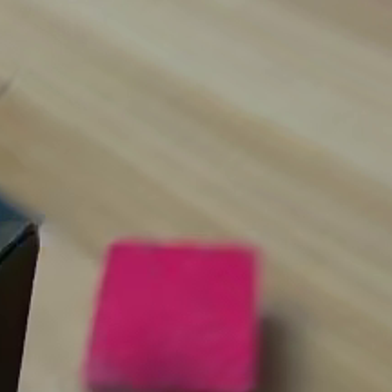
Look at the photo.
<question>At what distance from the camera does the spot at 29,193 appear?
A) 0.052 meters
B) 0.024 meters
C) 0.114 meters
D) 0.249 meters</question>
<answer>D</answer>
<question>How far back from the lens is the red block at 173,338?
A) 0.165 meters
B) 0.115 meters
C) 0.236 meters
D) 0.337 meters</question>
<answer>A</answer>
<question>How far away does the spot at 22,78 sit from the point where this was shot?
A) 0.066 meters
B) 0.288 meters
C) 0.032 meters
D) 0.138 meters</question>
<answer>B</answer>
